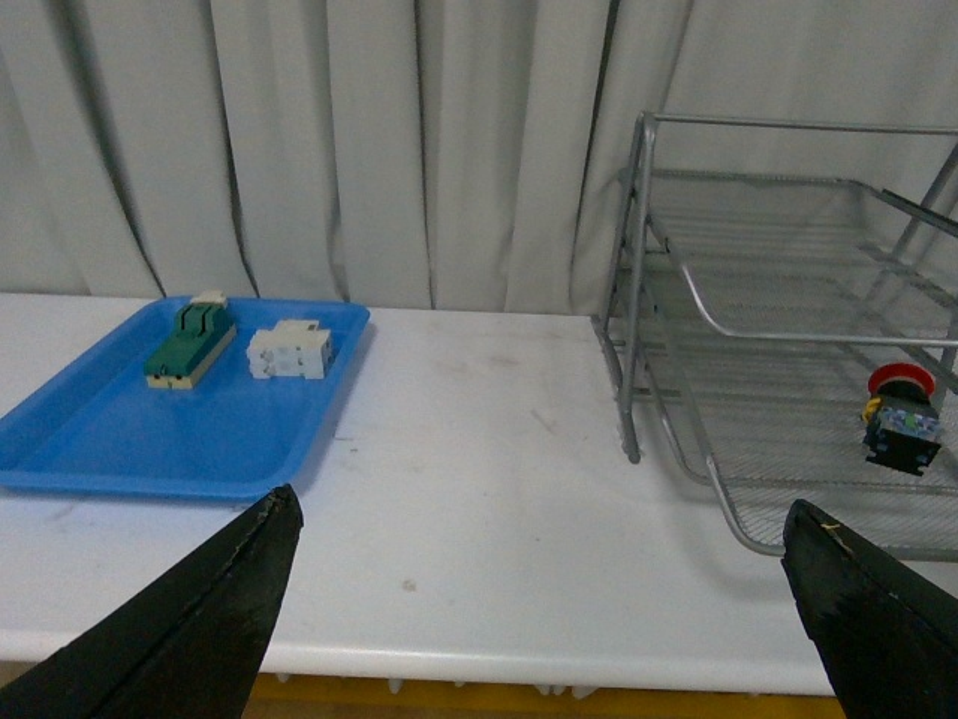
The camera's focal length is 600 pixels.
the button lateral position vs fingertips	right 282 millimeters
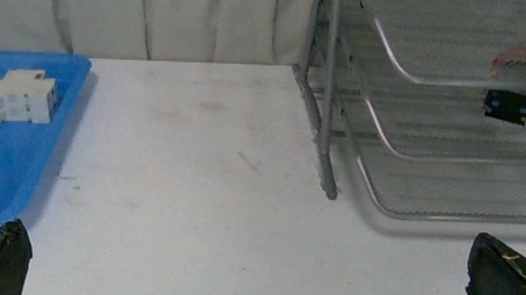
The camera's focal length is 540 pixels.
the rack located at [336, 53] lateral position vs fingertips	right 131 millimeters
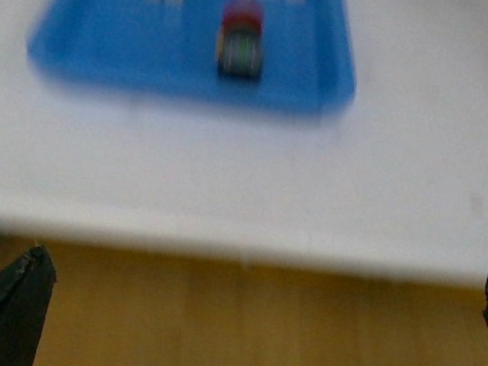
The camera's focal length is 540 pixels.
the blue tray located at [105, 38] lateral position vs fingertips	left 106 millimeters
